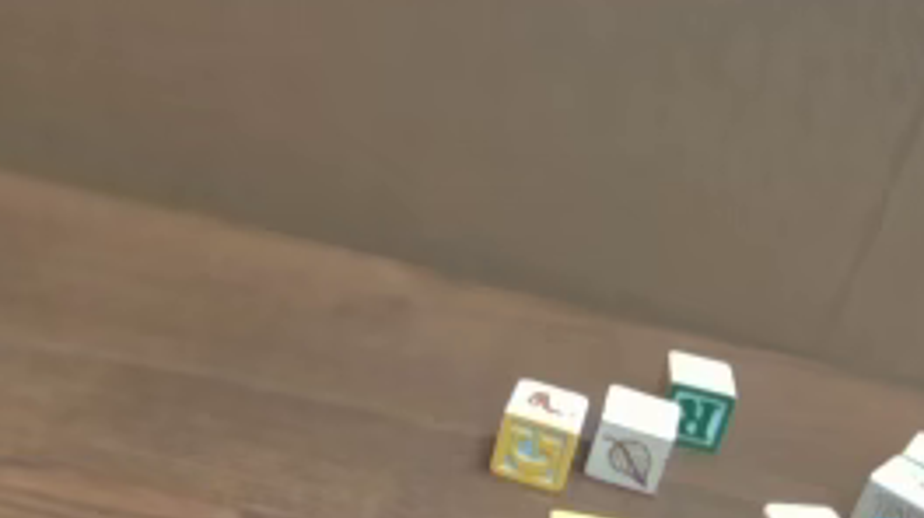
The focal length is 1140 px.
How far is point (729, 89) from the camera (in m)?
0.58
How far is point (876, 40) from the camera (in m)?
0.55
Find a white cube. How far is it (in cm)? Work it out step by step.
Position in the image: (638, 418)
Edge pixels: (619, 486), (648, 396)
Size in the image = sqrt((648 - 619)^2 + (486 - 396)^2) = 95 px
Real size ≈ 3.9 cm
Depth = focal length * real size / size in the image = 1140 * 3.9 / 95 = 46.8 cm
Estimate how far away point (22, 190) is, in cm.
60.4
